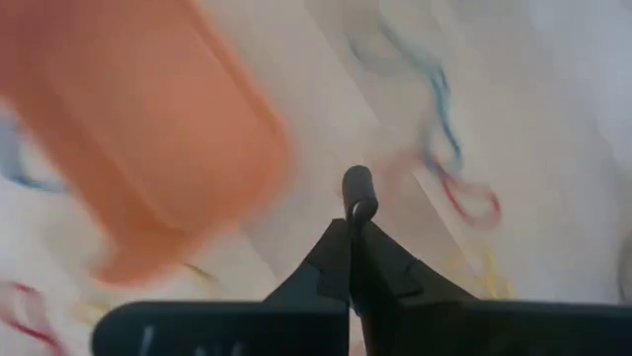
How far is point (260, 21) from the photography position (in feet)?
0.821

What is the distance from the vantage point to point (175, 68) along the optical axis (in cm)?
25.1

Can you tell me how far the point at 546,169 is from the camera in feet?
0.848

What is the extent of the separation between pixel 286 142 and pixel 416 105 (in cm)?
10.7

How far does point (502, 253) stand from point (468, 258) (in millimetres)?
28

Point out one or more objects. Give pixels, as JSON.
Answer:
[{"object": "small black rubber band", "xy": [357, 188]}]

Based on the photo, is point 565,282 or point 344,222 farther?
point 565,282

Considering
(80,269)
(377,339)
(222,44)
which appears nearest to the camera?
(377,339)

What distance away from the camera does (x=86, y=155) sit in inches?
9.01

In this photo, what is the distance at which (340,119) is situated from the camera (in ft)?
0.841

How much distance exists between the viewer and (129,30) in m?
0.247

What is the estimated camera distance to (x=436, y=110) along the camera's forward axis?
25.5 cm

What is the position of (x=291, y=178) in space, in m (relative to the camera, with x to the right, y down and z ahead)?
(-0.019, 0.001, 0.261)

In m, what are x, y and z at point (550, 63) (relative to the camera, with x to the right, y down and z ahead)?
(0.186, -0.089, 0.251)

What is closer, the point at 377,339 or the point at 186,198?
the point at 377,339

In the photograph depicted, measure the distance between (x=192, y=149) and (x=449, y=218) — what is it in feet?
0.706

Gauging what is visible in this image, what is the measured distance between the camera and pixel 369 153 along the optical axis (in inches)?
10.18

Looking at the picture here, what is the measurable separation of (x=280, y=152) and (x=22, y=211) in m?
0.221
